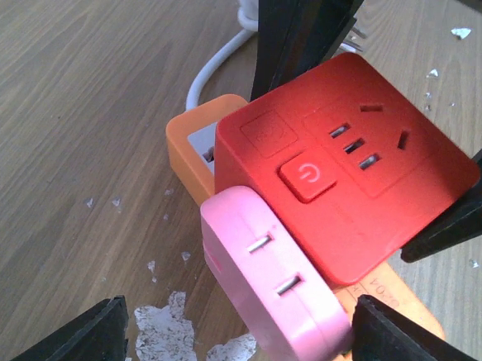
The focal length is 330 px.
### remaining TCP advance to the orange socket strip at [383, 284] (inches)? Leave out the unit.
1.3

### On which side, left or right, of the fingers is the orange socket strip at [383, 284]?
right

